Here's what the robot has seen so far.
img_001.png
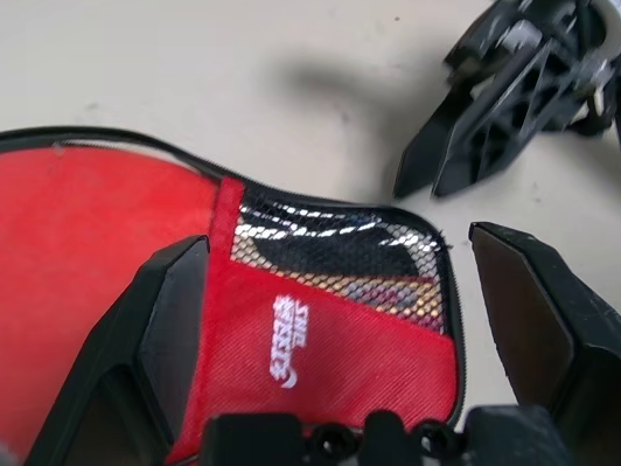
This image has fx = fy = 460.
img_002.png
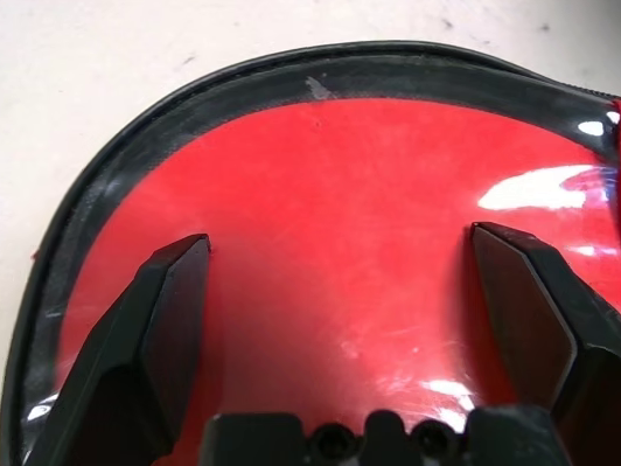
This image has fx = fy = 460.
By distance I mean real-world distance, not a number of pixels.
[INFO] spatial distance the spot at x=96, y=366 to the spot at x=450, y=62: 127 millimetres.
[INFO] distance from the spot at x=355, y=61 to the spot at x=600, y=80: 85 millimetres.
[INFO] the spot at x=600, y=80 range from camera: 155 millimetres.
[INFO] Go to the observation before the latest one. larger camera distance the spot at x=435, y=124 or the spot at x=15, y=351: The spot at x=435, y=124.
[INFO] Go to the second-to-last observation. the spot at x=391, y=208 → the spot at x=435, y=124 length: 62 millimetres.
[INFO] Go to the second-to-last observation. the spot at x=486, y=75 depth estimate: 256 millimetres.
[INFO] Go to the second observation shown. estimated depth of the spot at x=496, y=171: 127 millimetres.
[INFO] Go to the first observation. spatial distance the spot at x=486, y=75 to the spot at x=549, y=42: 34 millimetres.
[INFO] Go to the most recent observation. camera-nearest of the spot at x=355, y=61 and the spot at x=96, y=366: The spot at x=96, y=366.
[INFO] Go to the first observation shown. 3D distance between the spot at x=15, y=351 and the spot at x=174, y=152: 128 millimetres.
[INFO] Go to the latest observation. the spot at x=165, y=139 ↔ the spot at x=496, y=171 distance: 94 millimetres.
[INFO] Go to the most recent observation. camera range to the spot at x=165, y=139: 132 millimetres.
